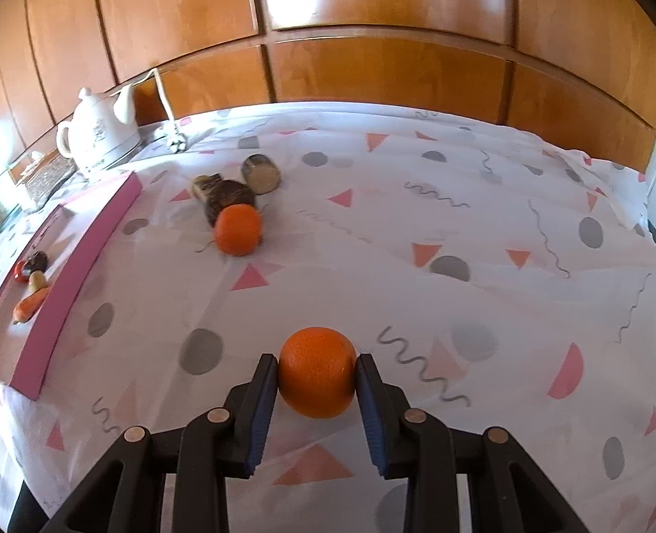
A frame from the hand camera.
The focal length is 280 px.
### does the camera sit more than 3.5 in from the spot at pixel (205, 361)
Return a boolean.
True

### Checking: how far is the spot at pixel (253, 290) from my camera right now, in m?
0.188 m.

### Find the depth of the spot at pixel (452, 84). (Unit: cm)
34.4 cm.

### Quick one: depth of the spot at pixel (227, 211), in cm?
19.9 cm.

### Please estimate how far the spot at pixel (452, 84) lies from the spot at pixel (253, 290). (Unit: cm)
41.9 cm.

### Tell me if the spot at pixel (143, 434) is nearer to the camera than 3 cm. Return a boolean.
False

